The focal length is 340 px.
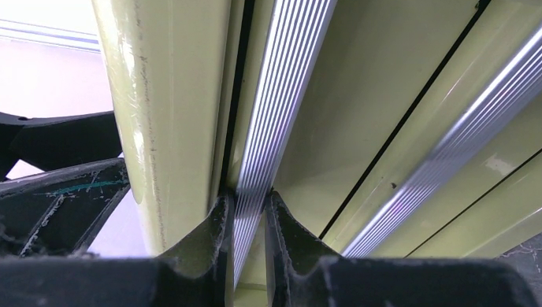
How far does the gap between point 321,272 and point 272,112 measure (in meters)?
0.074

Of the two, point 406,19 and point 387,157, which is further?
point 387,157

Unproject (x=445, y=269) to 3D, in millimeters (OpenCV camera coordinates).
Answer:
(17, 11, 34)

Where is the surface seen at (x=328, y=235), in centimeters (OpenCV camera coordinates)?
(3.1, 4.4, 18.3)

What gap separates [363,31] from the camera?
99mm

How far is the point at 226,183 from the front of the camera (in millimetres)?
137

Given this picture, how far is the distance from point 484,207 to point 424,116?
0.264 feet

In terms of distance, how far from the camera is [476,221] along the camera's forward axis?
0.172 m

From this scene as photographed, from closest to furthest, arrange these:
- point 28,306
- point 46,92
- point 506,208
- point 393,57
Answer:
point 28,306, point 393,57, point 506,208, point 46,92

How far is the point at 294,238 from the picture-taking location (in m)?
0.091

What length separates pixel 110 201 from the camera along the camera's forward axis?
171 millimetres

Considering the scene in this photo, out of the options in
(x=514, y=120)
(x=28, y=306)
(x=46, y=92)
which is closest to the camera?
(x=28, y=306)

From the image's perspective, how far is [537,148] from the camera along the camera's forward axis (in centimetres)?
14.0

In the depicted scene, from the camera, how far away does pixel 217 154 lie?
0.122m

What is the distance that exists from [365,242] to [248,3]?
129mm

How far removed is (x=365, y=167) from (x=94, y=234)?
14.0 centimetres

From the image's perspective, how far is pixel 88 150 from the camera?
237 mm

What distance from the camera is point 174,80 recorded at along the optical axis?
0.306 feet

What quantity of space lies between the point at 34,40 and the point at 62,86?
11.6 cm

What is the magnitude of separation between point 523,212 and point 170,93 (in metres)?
0.159

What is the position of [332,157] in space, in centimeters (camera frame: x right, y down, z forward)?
(2.5, 0.1, 14.0)

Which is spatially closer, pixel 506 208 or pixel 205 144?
pixel 205 144

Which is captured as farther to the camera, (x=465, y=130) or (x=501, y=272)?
(x=465, y=130)
